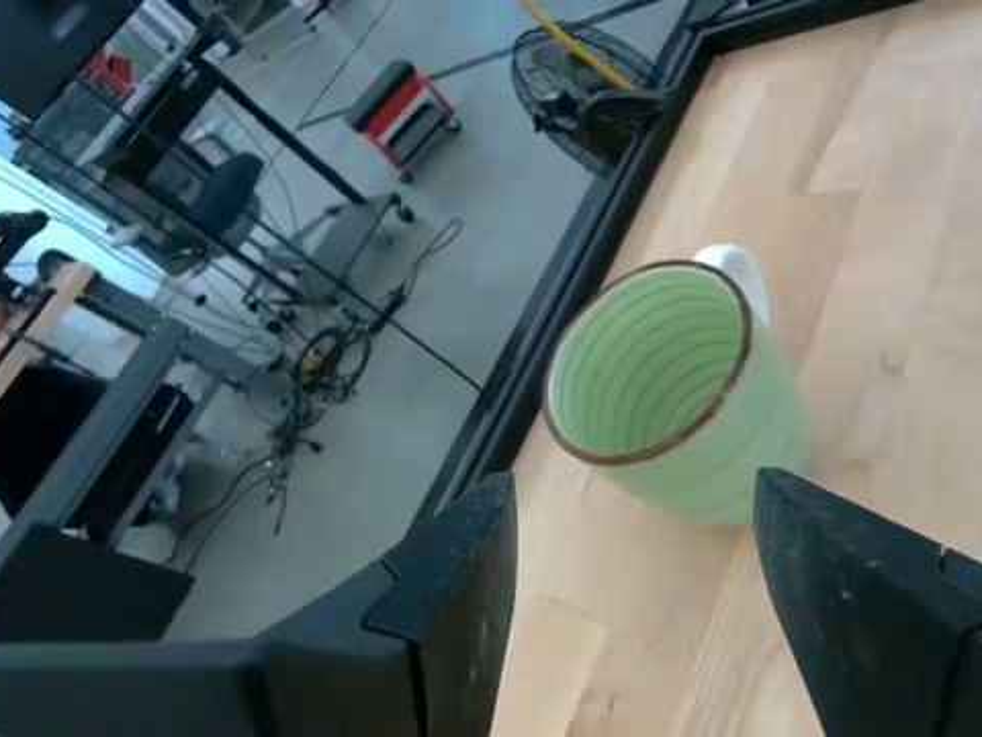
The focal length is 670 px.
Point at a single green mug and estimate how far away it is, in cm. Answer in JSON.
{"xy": [672, 394], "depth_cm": 30.1}
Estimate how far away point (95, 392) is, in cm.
227.9
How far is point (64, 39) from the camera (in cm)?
203.4
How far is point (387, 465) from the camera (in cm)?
201.0
